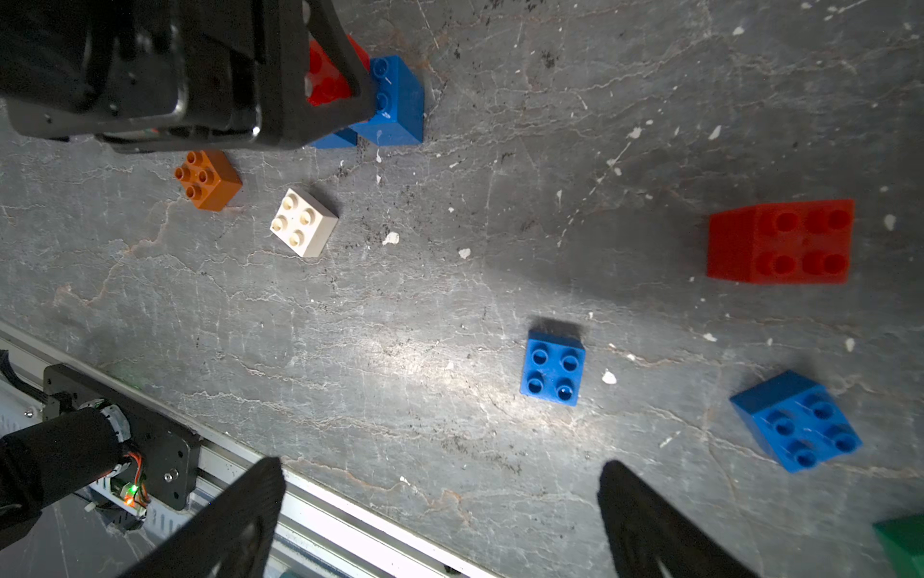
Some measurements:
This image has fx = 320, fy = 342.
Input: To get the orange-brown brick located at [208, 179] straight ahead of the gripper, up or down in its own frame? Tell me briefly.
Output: It's up.
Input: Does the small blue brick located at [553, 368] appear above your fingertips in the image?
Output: Yes.
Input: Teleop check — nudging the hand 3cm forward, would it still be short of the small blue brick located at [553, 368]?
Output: Yes.
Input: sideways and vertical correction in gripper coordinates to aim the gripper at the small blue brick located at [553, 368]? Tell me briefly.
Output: Shift 5.9cm to the right and 3.1cm down.
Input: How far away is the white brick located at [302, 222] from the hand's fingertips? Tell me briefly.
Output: My estimate: 17.8cm.
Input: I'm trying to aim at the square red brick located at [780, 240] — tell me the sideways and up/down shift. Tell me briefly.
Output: Just 13.8cm to the right and 4.5cm up.
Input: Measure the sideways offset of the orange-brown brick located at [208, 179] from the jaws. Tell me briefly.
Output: Looks like 17.0cm to the left.
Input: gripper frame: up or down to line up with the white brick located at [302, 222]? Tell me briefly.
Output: Go up.
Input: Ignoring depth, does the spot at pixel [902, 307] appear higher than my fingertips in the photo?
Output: Yes.
